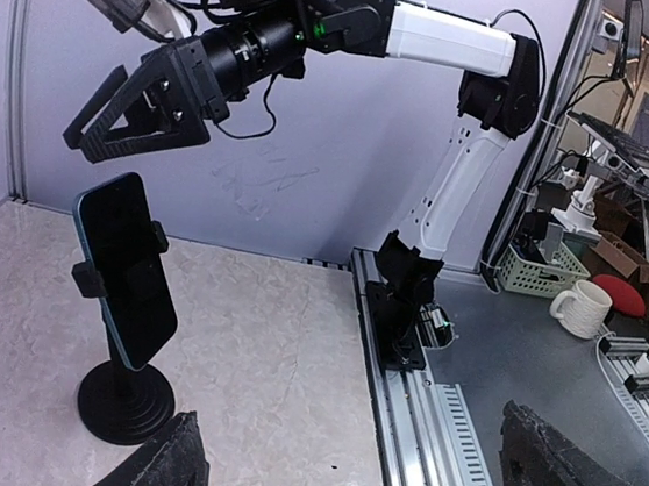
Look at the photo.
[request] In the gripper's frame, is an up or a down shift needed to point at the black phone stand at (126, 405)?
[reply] down
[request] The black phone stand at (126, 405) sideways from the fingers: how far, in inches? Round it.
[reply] left: 9 in
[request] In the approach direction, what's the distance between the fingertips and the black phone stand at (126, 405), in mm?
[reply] 189 mm
